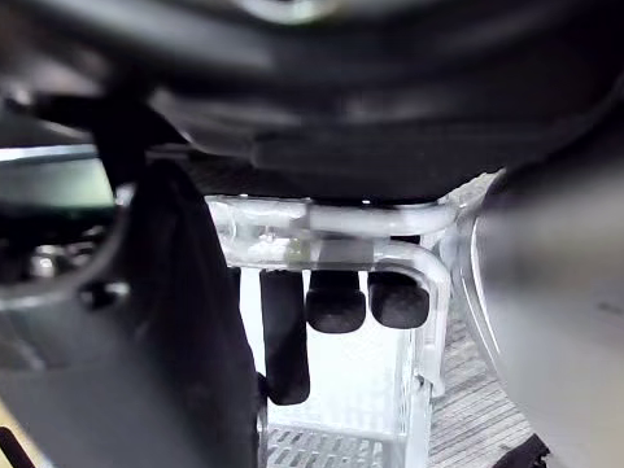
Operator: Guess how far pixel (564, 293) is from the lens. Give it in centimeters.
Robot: 7.1
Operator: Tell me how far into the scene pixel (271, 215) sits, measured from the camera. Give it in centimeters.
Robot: 9.0
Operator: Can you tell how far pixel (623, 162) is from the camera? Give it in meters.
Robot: 0.061
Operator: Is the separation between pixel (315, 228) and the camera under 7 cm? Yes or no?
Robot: no
